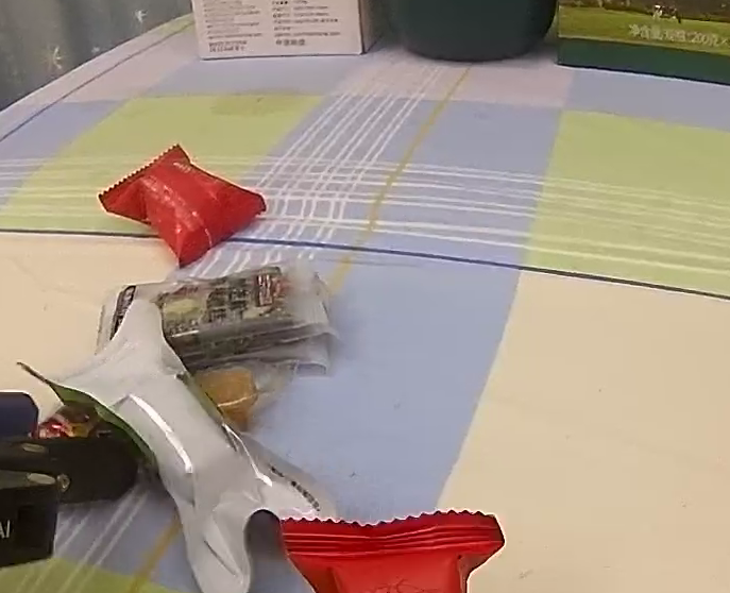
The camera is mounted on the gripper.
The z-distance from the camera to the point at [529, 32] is 53 cm.
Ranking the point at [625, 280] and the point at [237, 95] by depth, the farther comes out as the point at [237, 95].
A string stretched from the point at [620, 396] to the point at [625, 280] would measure 7 cm.
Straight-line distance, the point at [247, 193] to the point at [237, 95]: 19 cm.
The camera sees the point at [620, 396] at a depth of 25 cm.
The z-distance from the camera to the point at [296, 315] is 28 cm.
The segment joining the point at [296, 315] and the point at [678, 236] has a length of 17 cm.
